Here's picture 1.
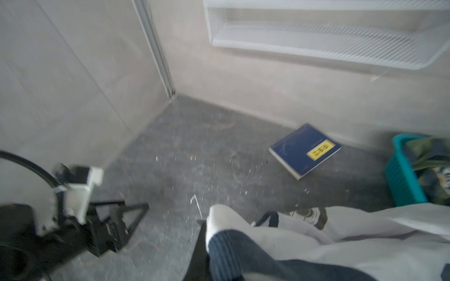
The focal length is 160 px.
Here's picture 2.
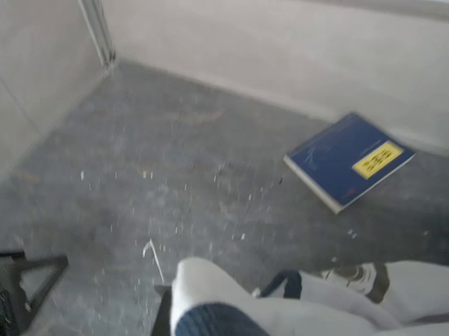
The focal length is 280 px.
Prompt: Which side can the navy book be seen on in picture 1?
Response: right

